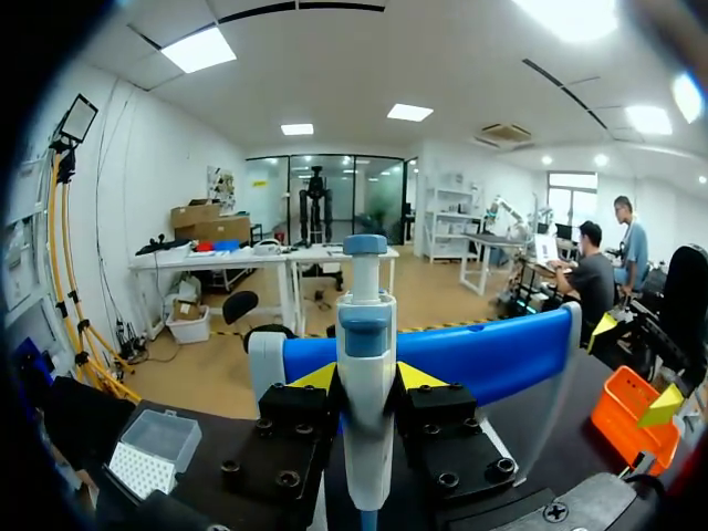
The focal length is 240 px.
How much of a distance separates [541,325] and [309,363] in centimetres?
19.2

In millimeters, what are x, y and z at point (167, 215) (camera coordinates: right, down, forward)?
(-2491, -778, 2095)

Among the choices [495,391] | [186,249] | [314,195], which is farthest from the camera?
[314,195]

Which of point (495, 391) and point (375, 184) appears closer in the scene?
point (495, 391)

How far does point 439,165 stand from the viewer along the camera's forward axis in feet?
13.611

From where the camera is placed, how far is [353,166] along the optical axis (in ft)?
17.364

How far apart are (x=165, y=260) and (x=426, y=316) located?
249.2 centimetres

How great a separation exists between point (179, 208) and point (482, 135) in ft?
15.995

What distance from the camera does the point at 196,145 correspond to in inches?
97.62

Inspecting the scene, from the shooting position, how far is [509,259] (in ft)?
13.882

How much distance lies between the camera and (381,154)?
5272 mm

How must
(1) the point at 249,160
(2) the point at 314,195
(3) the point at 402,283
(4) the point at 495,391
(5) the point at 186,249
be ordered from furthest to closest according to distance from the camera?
(1) the point at 249,160 → (3) the point at 402,283 → (2) the point at 314,195 → (5) the point at 186,249 → (4) the point at 495,391

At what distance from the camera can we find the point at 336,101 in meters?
2.671

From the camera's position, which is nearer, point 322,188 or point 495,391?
point 495,391

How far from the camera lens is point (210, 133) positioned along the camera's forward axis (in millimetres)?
2824

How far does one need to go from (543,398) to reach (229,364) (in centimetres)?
186.3

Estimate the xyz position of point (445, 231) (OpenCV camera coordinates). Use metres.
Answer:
(1.535, -0.871, 4.298)

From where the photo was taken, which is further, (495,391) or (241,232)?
(241,232)

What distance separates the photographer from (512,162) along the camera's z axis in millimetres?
4325

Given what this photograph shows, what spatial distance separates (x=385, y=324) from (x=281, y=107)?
3.876m

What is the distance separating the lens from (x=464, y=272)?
3280mm

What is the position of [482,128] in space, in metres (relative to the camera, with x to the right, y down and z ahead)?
(1.992, -2.519, 3.046)

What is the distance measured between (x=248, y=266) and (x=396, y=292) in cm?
192.5
